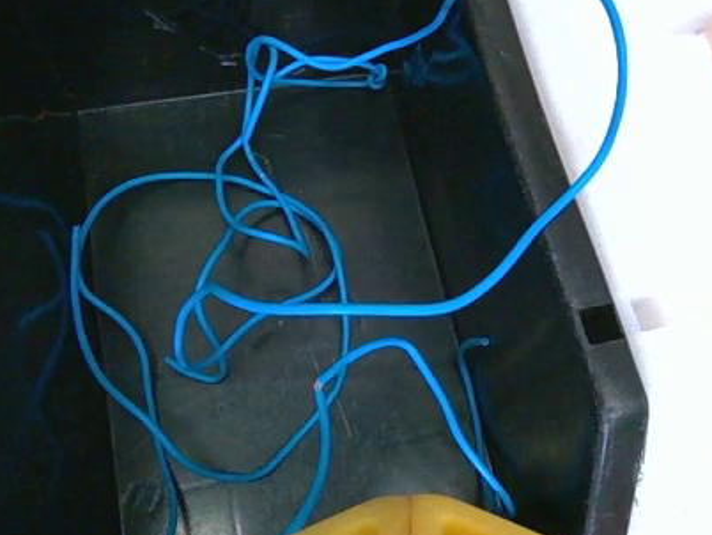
Prompt: which one is more distant the spot at (445, 59) or the spot at (363, 89)
Answer in a sentence.
Response: Between the spot at (445, 59) and the spot at (363, 89), the one lying at greater depth is the spot at (363, 89).

Prompt: Tell me the distance between the camera and the spot at (684, 394). (Unit: cm) Answer in a sentence.
Response: From the viewpoint of this photo, the spot at (684, 394) is 19.7 cm away.

Prompt: Is the spot at (459, 528) more distant from the camera than 4.5 cm?
Response: Yes.

Prompt: What's the depth of the spot at (213, 190) in this frame? (Unit: cm) Answer in a sentence.
Response: The camera's distance to the spot at (213, 190) comes out to 20.9 cm.

Prompt: how far is it the spot at (441, 341) to the spot at (459, 528)
(Unit: cm) Answer in a sentence.
Response: In the real scene, the spot at (441, 341) and the spot at (459, 528) are separated by 11.7 cm, point to point.

Prompt: I want to know how far the spot at (418, 2) is from the camera. (Unit: cm) Answer in a sentence.
Response: From the viewpoint of this photo, the spot at (418, 2) is 17.7 cm away.

